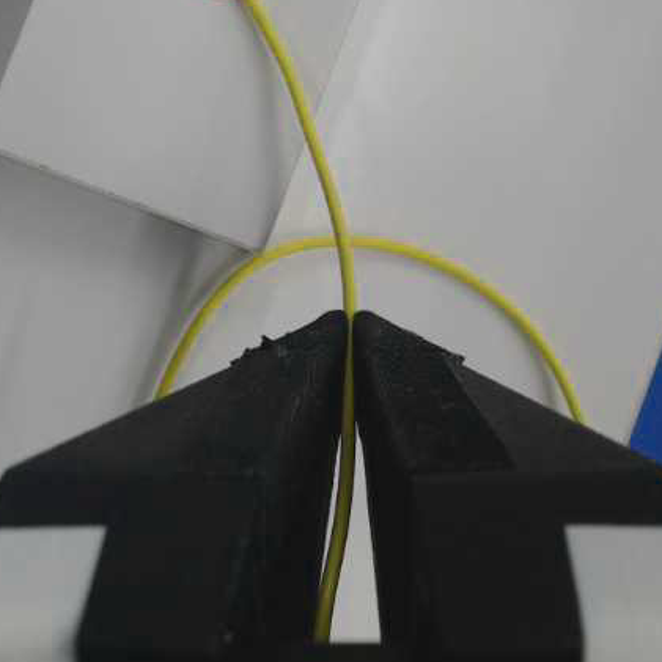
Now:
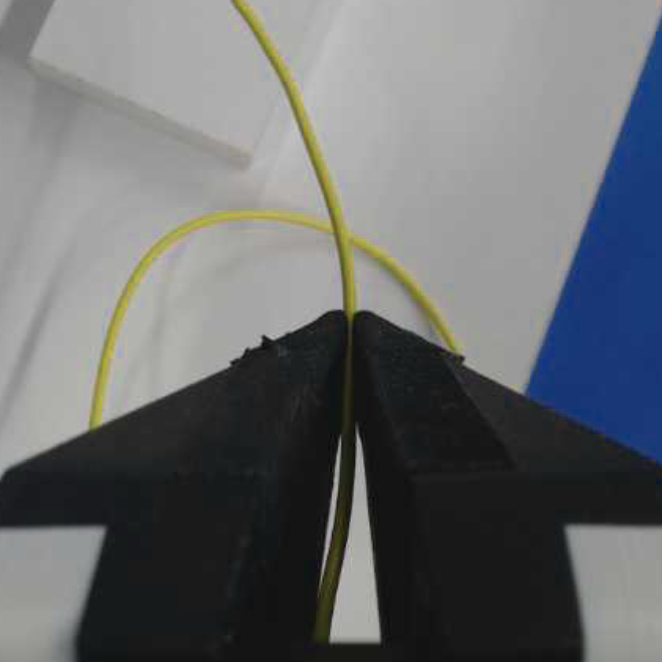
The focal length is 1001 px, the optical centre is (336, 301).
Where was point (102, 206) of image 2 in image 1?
[86, 311]
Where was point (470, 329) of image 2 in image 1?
hidden
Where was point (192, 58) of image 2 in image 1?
[181, 132]
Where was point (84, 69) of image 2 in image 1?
[46, 157]
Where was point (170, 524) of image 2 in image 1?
on the gripper
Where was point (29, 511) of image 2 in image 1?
on the gripper
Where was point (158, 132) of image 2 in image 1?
[148, 215]
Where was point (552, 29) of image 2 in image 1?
[635, 46]
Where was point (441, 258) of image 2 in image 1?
[501, 343]
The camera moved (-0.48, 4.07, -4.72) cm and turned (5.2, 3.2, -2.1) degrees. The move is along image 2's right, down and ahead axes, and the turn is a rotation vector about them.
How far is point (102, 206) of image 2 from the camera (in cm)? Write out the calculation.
Same point in image 1: (86, 311)
Lens distortion: small
Corrected for the turn = (86, 311) rotated by (-5.2, -3.2, 2.1) degrees = (22, 393)
Shift in y = 393 - 206 = 187 px
Pixels from centre = 393 - 301 = 92 px
Depth = (focal length * move down - pixels from centre * move ahead) / shift = (1001 * 4.07 - 92 * (-4.72)) / 187 = (4074.07 - (-434.24)) / 187 = 4508.31 / 187 = 24.1 cm
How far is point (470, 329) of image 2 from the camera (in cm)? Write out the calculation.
Same point in image 1: hidden, so can't triangulate
Estimated depth ~ 26.1 cm
